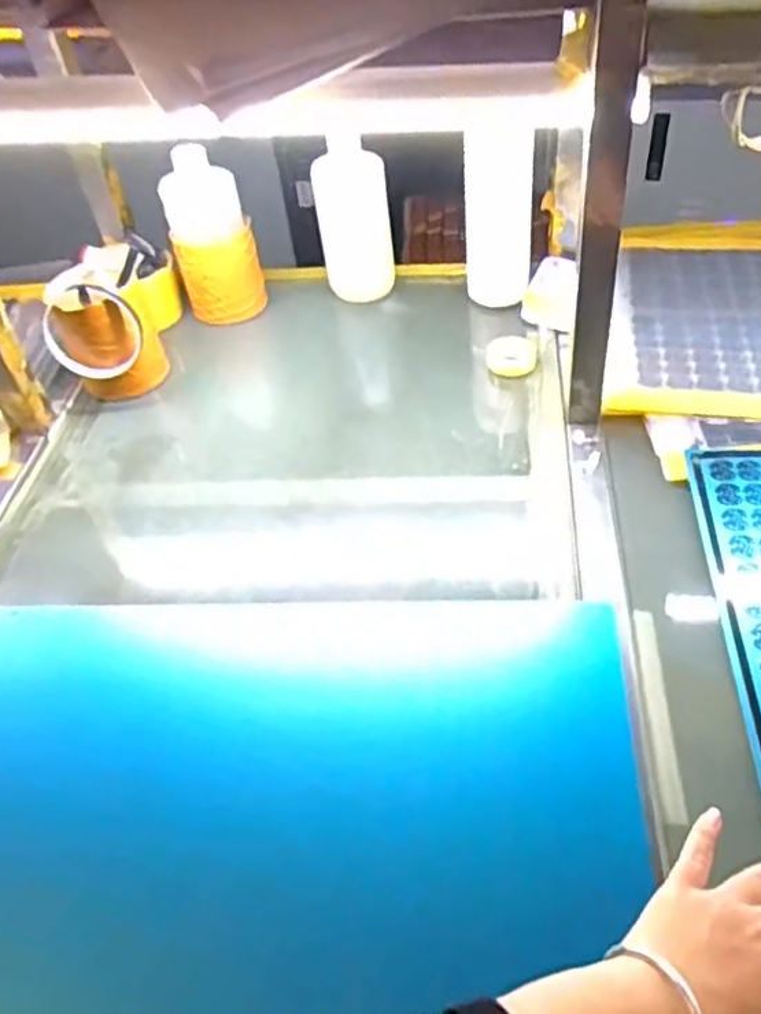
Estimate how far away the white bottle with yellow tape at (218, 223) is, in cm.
80.9
